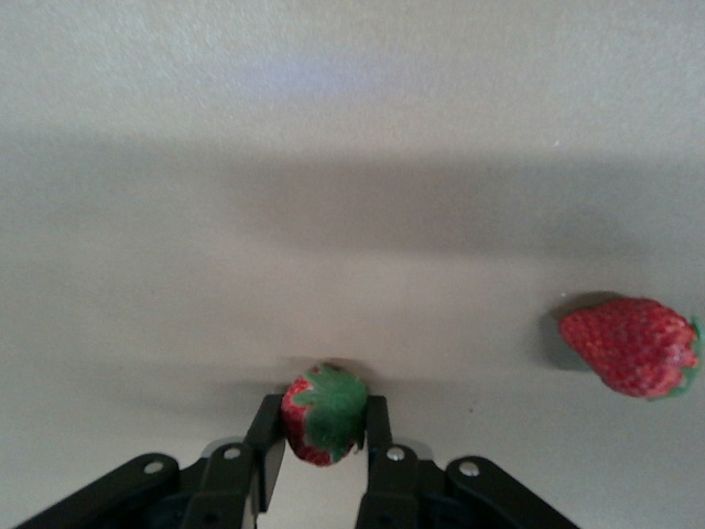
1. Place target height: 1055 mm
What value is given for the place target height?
1055 mm
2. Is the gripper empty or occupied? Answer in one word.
Occupied
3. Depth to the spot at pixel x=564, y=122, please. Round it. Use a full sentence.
The estimated depth of the spot at pixel x=564, y=122 from the camera is 13 cm.
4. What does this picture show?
A black two-fingered gripper has a red strawberry with a green top between its fingers, while another strawberry lies to the right on a plain pale surface.
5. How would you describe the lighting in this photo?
The lighting is dim and uneven, with a soft shadow band across the pale surface.
